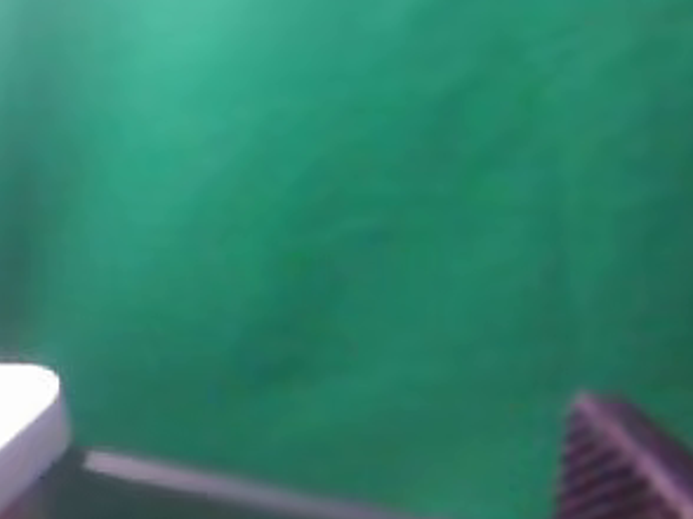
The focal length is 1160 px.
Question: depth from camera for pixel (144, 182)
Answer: Approx. 18.4in

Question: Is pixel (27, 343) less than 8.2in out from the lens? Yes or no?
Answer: No

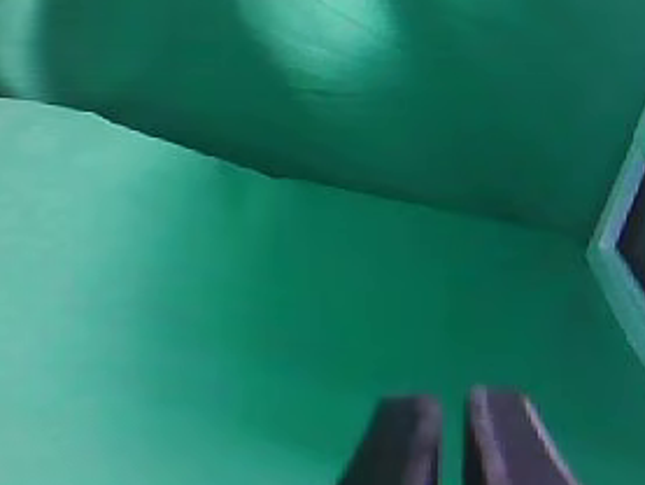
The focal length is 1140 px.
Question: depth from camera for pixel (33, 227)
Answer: Approx. 23.7in

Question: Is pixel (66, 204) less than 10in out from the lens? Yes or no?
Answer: No

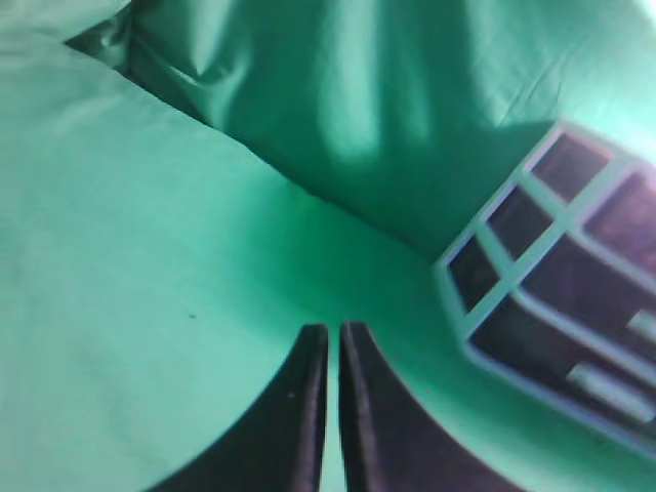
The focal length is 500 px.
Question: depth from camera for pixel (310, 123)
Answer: Approx. 28.0in

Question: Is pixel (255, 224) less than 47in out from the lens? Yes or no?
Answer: Yes

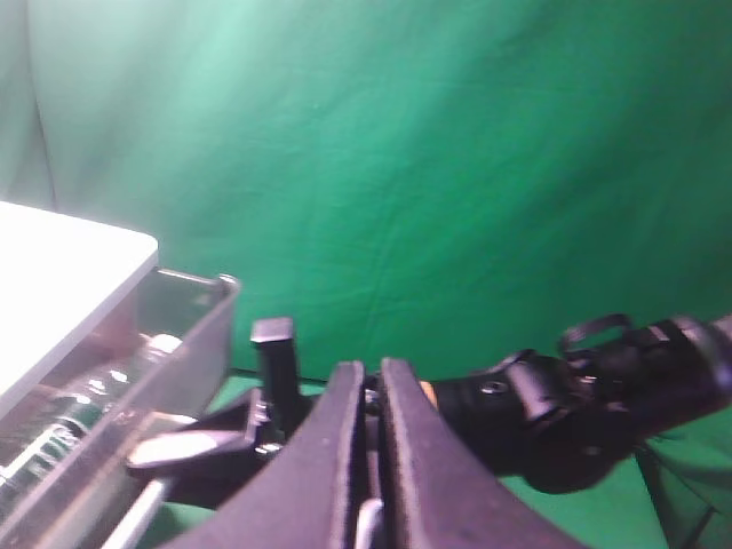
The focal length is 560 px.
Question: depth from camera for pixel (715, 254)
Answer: Approx. 24.2in

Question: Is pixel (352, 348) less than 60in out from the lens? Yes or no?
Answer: Yes

